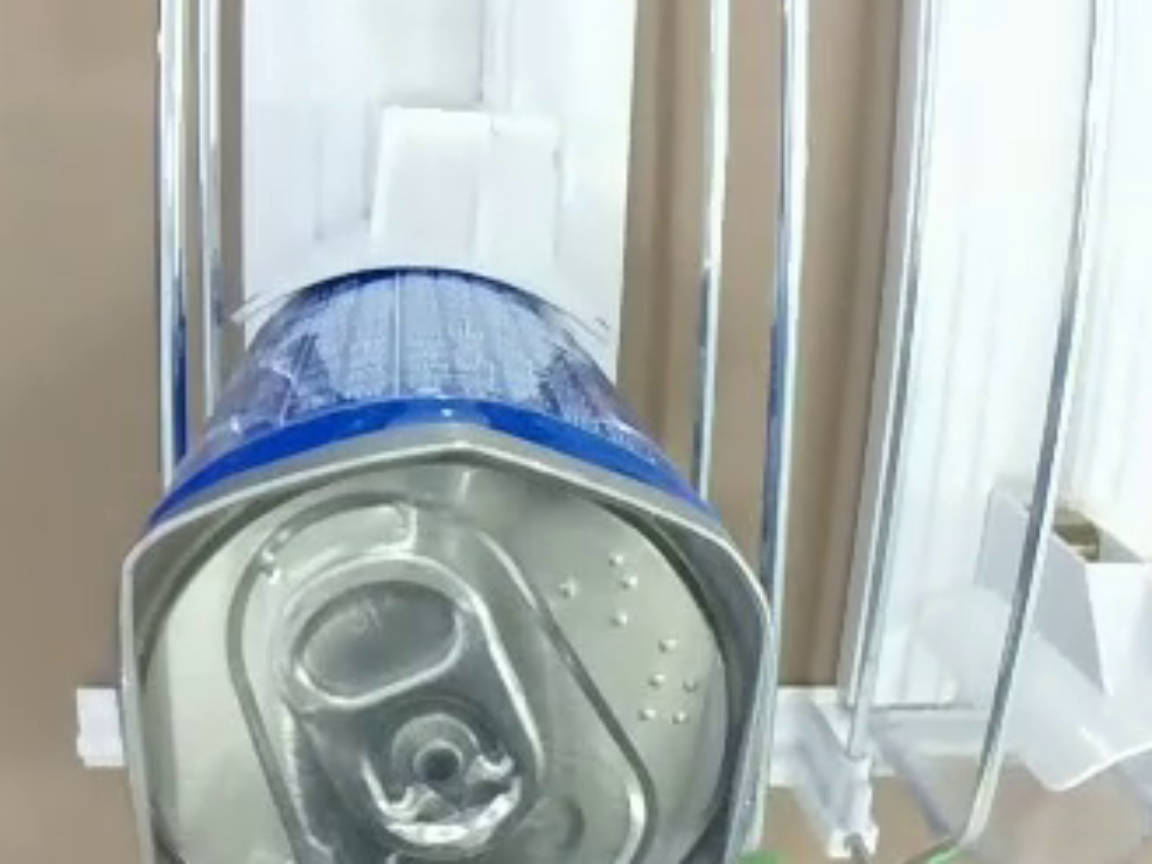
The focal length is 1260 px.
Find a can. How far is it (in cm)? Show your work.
Position in the image: (453, 659)
Opposite edges: (124, 652), (772, 652)
Apparent span = 772 - 124 = 648 px
Actual span ≈ 4.6 cm
Distance from the camera = focal length · actual span / apparent span = 1260 · 4.6 / 648 = 8.9 cm
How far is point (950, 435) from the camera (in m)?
0.225
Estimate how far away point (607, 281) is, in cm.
21.2
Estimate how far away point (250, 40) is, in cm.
19.6
